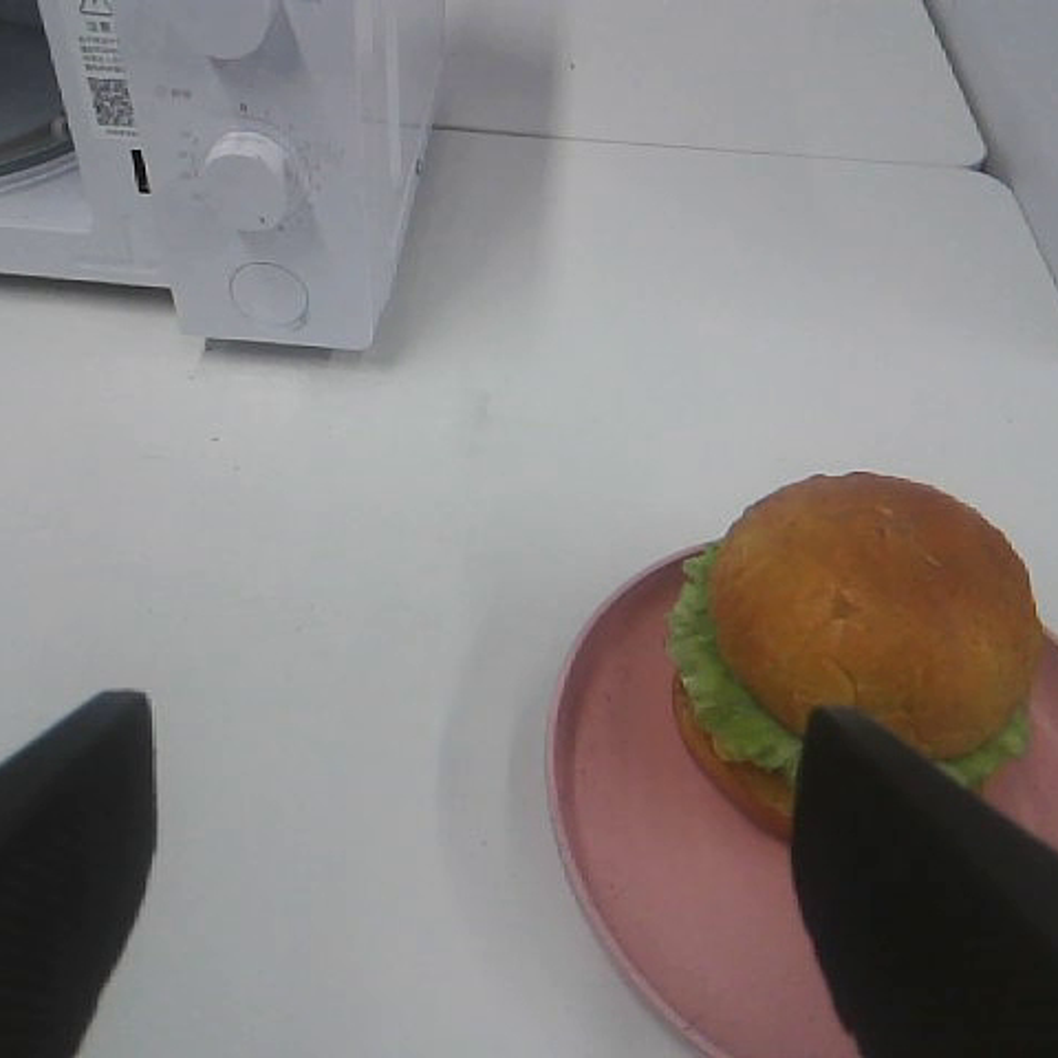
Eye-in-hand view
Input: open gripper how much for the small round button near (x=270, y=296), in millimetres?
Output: Just about 34 mm.
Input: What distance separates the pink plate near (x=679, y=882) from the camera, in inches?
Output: About 13.9 in.
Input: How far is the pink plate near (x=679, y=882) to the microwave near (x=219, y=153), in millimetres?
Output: Approximately 316 mm.
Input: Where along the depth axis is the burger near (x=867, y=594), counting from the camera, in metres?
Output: Around 0.313 m.
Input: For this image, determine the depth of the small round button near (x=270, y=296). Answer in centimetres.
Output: Looks like 49.5 cm.
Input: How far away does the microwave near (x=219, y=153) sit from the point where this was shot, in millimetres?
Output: Approximately 432 mm.
